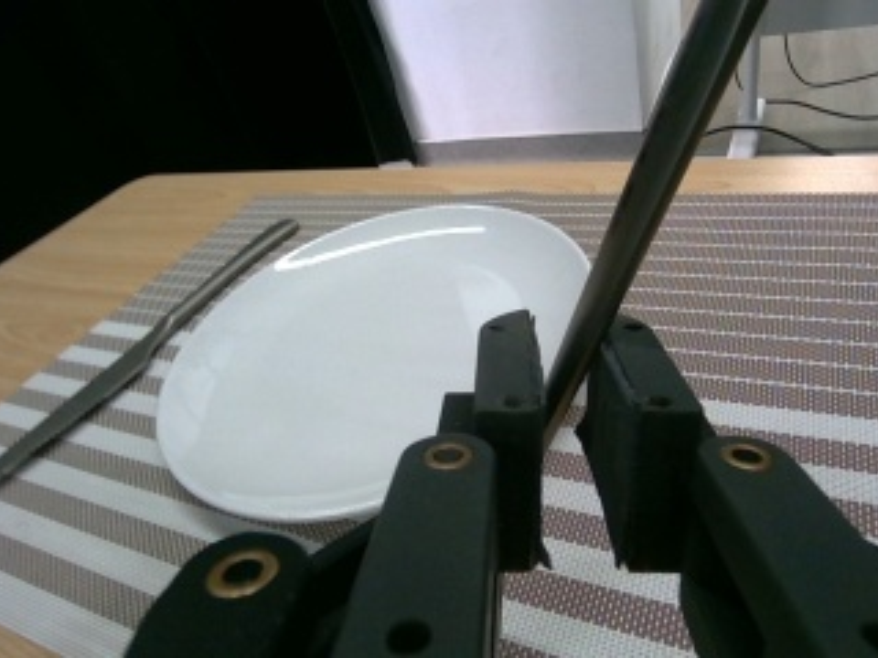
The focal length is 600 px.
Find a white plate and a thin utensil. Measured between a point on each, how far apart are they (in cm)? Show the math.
White plate: pixel (319, 366), depth ≈ 27.6 cm
Thin utensil: pixel (133, 363), depth ≈ 31.1 cm
Difference across the image ≈ 11.0 cm
Depth difference = 31.1 - 27.6 = 3.5 cm
Distance = √(difference across the image² + depth difference²) = √(11.0² + 3.5²) = 11.5 cm
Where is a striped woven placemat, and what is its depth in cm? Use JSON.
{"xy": [799, 294], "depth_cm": 25.1}
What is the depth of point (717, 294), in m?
0.262
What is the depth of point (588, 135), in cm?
173.9
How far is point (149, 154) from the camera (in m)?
1.314
